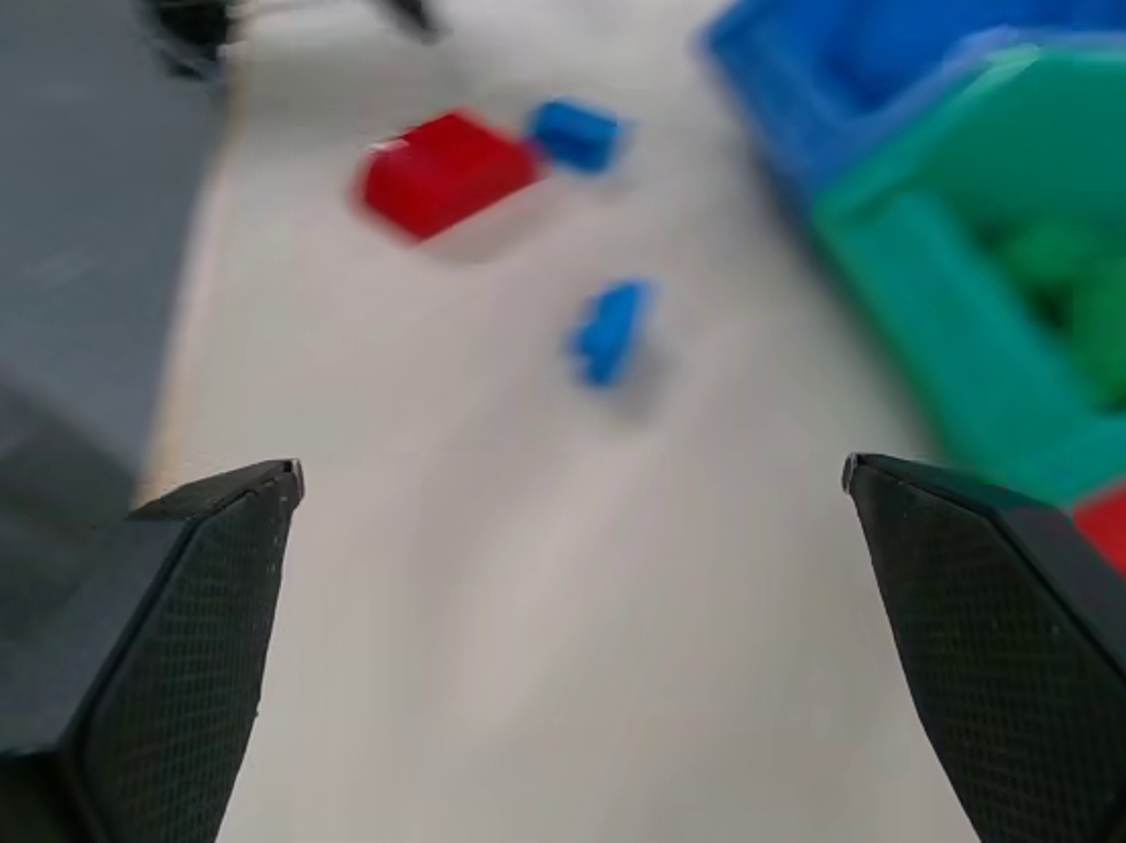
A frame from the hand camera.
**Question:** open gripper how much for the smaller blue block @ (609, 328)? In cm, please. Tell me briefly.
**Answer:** Best guess: 1.7 cm.

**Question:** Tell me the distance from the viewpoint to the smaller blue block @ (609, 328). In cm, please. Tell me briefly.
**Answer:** About 21.9 cm from the camera.

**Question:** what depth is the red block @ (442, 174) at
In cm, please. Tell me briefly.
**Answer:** It's about 25.9 cm away.

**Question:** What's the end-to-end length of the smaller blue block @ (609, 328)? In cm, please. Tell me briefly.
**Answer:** It's 3.1 cm long.

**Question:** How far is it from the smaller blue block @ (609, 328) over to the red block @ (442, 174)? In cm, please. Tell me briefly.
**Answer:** About 8.4 cm, straight-line.

